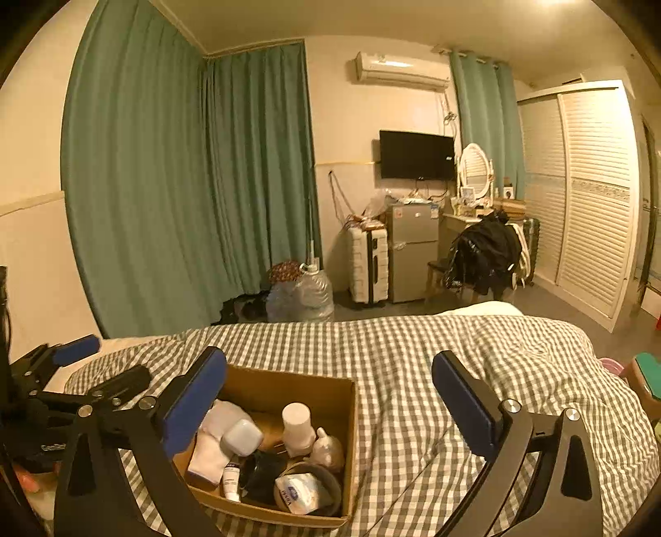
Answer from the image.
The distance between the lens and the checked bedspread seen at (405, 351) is 0.47 m.
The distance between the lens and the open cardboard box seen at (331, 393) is 0.32 m.
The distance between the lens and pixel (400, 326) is 0.55 m.
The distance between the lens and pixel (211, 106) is 1.72 m.
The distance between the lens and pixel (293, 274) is 2.29 m.
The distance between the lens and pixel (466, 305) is 1.82 m.
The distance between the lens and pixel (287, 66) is 1.71 m.
